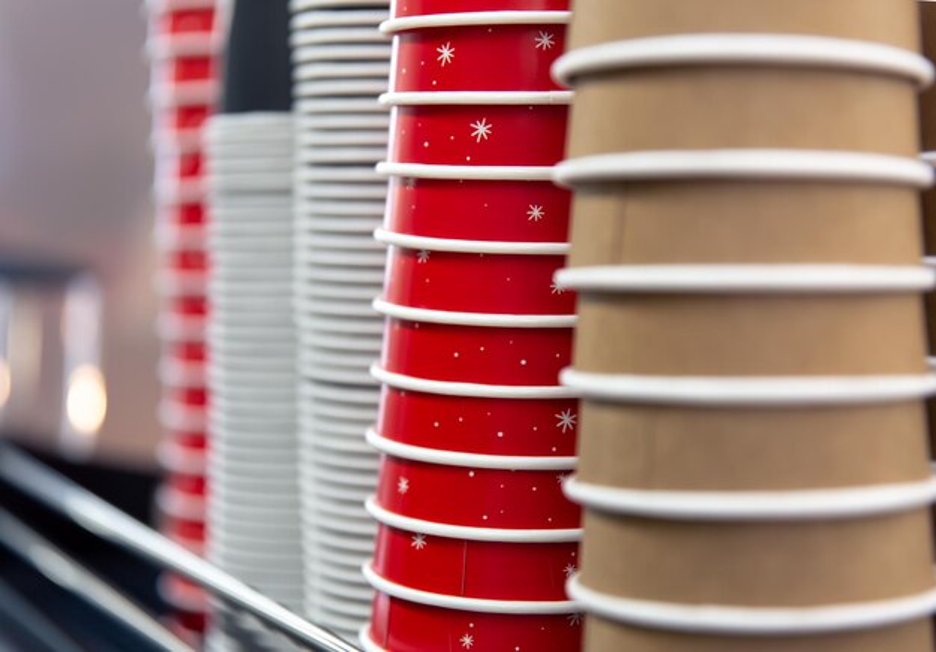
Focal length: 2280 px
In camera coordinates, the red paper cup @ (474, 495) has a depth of 32.7 in.
